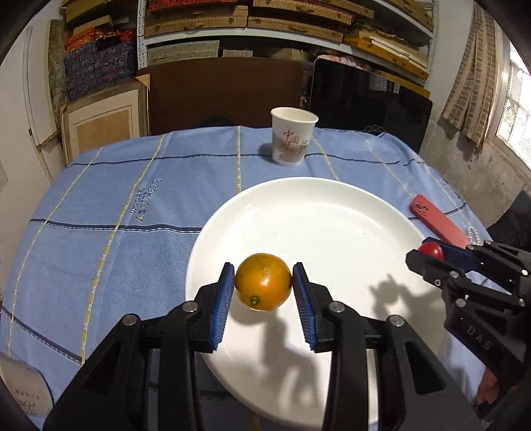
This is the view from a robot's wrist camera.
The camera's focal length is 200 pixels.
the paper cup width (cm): 6.0
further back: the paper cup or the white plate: paper cup
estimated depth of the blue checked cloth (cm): 22.9
